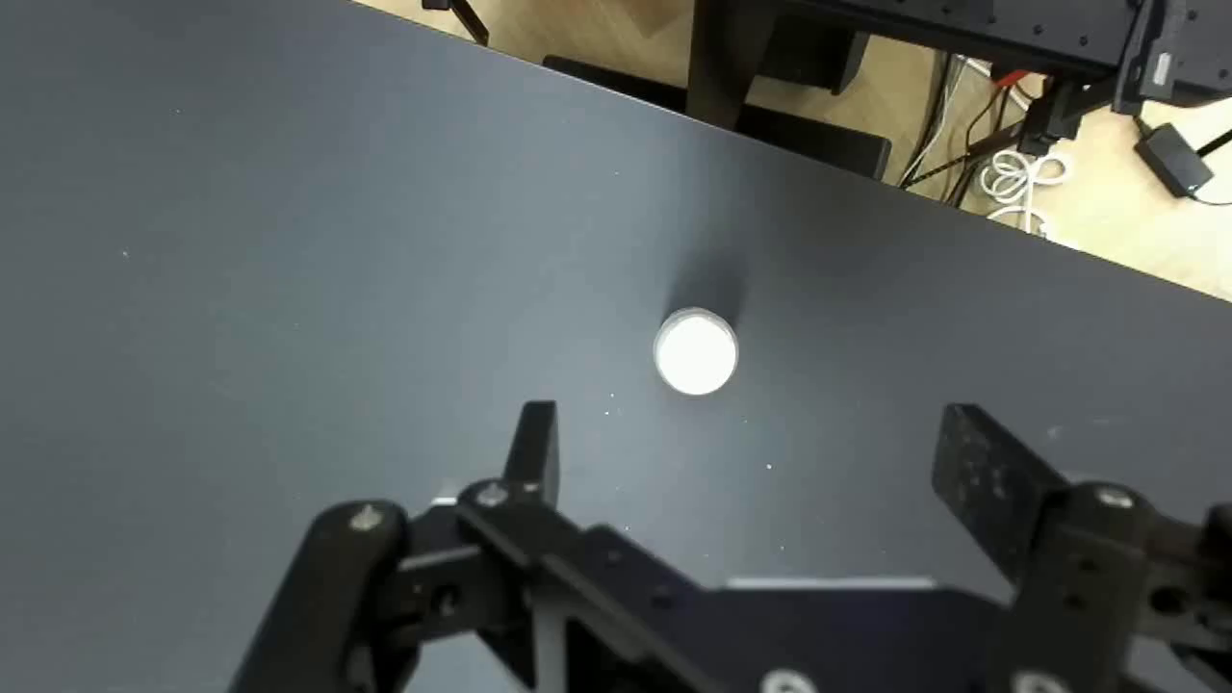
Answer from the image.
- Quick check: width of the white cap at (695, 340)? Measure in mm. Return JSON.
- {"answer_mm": 46}
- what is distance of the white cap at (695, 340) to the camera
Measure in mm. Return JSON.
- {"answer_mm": 391}
